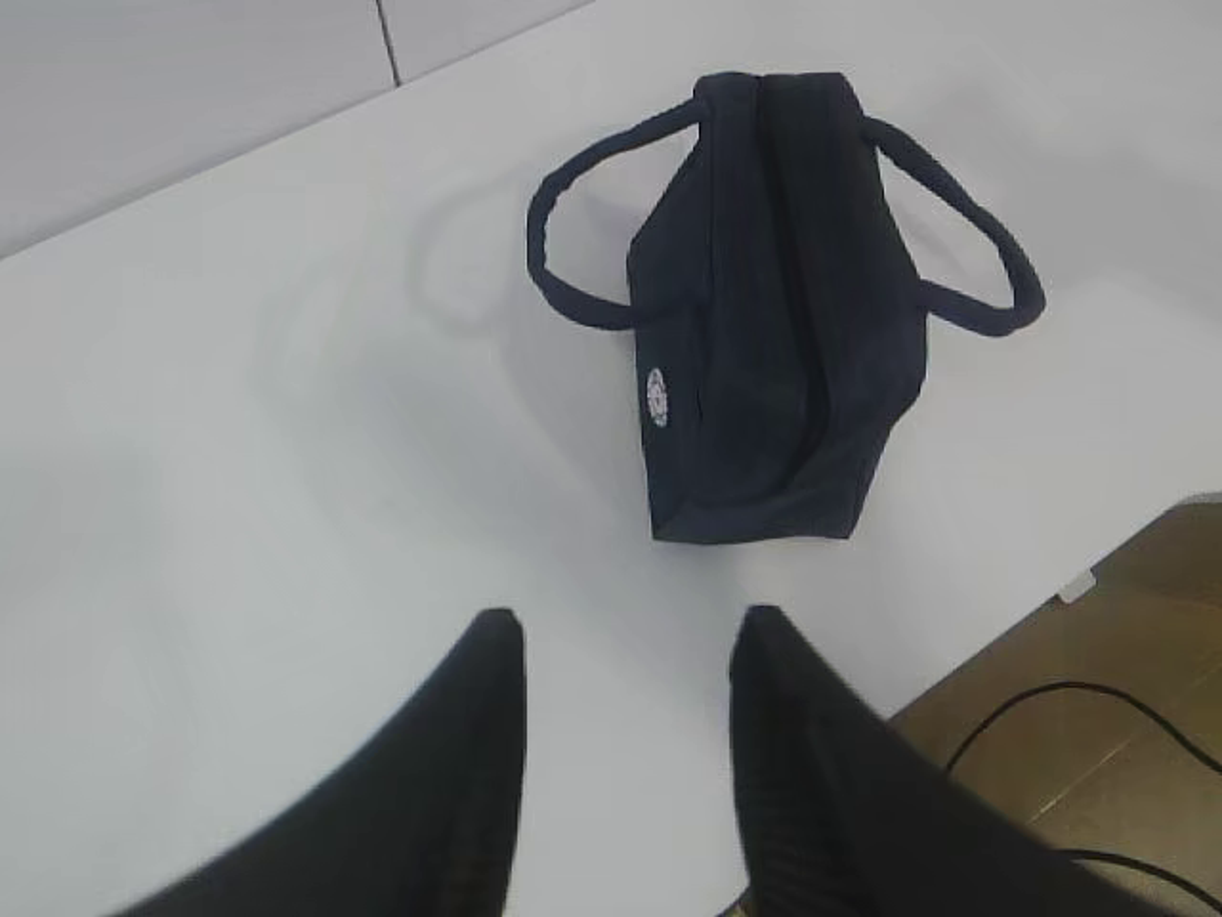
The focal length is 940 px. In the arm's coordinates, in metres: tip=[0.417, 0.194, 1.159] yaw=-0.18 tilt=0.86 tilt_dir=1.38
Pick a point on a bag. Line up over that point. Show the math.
Bag: pixel (783, 304)
Spot straight below the gripper: (603, 870)
Gap right in the picture ≈ 0.076 m
Gap up in the picture ≈ 0.222 m
Picture right, in the arm's axes = (cos(yaw), sin(yaw)) = (cos(-0.18), sin(-0.18)) = (0.984, -0.179)
Picture up, in the arm's axes = (-sin(yaw), cos(yaw)) = (0.179, 0.984)
Move = gap right · picture right + gap up · picture up = 0.076 · (0.984, -0.179) + 0.222 · (0.179, 0.984) = (0.115, 0.205) m
Goal = tip + move = (0.417, 0.194) + (0.115, 0.205) = (0.532, 0.399) m
Distance to move = √(0.115² + 0.205²) = 0.235 m
Lined up to begin with (within 0.02 m)? 0.235 ≥ 0.02, so no
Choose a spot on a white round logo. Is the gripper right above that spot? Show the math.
White round logo: pixel (655, 383)
Spot straight below the gripper: (603, 870)
Gap right in the picture ≈ 0.025 m
Gap up in the picture ≈ 0.247 m
Picture right, in the arm's axes = (cos(yaw), sin(yaw)) = (cos(-0.18), sin(-0.18)) = (0.984, -0.179)
Picture up, in the arm's axes = (-sin(yaw), cos(yaw)) = (0.179, 0.984)
Move = gap right · picture right + gap up · picture up = 0.025 · (0.984, -0.179) + 0.247 · (0.179, 0.984) = (0.069, 0.239) m
Goal = tip + move = (0.417, 0.194) + (0.069, 0.239) = (0.486, 0.433) m
Distance to move = √(0.069² + 0.239²) = 0.249 m
Lined up (within 0.02 m)? 0.249 ≥ 0.02, so no
